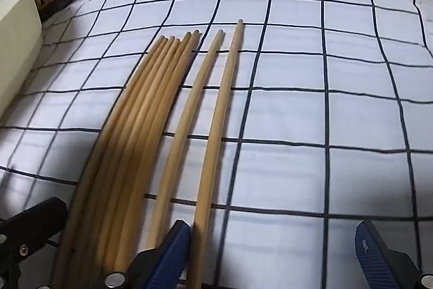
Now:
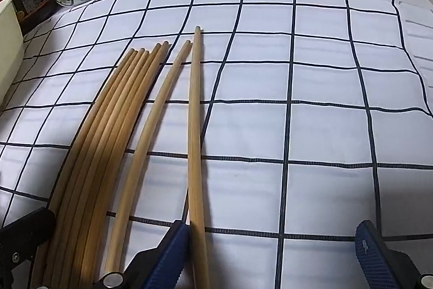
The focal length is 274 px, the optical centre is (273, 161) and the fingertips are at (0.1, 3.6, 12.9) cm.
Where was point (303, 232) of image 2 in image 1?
[346, 213]
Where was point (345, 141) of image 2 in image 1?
[380, 128]
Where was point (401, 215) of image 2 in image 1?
out of view
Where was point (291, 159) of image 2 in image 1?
[331, 144]
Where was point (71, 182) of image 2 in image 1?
[103, 164]
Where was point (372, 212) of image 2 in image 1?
[408, 194]
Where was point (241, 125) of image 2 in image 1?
[282, 111]
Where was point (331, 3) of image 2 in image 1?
[357, 1]
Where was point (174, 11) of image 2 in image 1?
[203, 1]
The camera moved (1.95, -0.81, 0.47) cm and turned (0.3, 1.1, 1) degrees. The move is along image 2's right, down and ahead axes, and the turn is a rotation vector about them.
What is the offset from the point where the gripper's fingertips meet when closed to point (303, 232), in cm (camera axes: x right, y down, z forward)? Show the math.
Same point in image 1: (346, 213)
Lens distortion: small
Without the rotation = (346, 213) rotated by (-0.3, -1.1, -1) degrees = (341, 213)
Disparity in x = 341 - 303 = 38 px
Pixels from centre = 341 - 273 = 68 px
Depth = (focal length · move right - pixels from centre · move ahead) / disparity = (274 · 1.95 - 68 · 0.47) / 38 = (534.3 - 31.96) / 38 = 502.34 / 38 = 13.2 cm
Right of the camera = (x - centre x) · depth / focal length = (303 - 273) · 13.2 / 274 = 1.4 cm
Down from the camera = (y - centre y) · depth / focal length = (232 - 161) · 13.2 / 274 = 3.4 cm
From the fingertips = (right, down, depth) - fingertips = (1.4, 3.4, 13.2) - (0.1, 3.6, 12.9) = (1.3, -0.2, 0.3) cm
Between the fingers? yes
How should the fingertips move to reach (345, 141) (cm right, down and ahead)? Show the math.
Same point in image 1: (380, 128)
Lens distortion: too large to triangulate
Estimated depth ≈ 14.5 cm
Right of the camera = (x - centre x) · depth / focal length = (345 - 273) · 14.5 / 274 = 3.8 cm
Down from the camera = (y - centre y) · depth / focal length = (141 - 161) · 14.5 / 274 = -1.1 cm
From the fingertips = (right, down, depth) - fingertips = (3.8, -1.1, 14.5) - (0.1, 3.6, 12.9) = (3.7, -4.7, 1.6) cm
Between the fingers? no
